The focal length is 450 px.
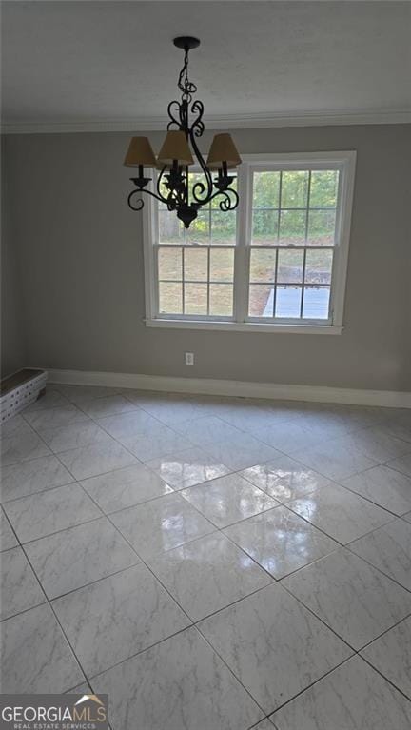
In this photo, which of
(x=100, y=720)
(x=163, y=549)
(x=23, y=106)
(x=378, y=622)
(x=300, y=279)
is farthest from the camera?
(x=300, y=279)

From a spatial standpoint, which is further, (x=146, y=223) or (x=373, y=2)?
(x=146, y=223)

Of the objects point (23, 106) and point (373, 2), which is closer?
point (373, 2)

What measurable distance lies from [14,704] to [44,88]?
3.36 meters

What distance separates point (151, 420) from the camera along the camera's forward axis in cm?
383

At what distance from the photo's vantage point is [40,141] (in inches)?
161

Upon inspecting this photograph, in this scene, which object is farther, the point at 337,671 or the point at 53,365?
the point at 53,365

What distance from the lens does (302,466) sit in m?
3.11

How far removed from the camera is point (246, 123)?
12.3ft

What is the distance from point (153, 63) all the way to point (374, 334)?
272 centimetres

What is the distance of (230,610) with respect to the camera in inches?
75.1

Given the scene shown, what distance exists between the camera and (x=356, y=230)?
3.84 m

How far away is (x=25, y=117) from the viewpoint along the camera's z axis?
3805 mm

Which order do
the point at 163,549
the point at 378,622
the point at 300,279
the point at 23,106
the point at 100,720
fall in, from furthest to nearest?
1. the point at 300,279
2. the point at 23,106
3. the point at 163,549
4. the point at 378,622
5. the point at 100,720

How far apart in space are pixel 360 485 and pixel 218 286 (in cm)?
219

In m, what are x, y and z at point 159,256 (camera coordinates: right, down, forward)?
(-0.43, -1.01, 4.23)

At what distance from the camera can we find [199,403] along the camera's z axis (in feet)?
13.8

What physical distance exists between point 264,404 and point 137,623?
2602 millimetres

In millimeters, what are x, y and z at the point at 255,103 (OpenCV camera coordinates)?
(368, -1926, 3346)

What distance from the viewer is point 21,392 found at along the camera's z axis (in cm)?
397

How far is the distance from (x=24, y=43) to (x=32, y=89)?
2.64 ft

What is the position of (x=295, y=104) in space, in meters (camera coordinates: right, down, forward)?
(0.66, -1.93, 3.36)

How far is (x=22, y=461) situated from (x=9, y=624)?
144 cm
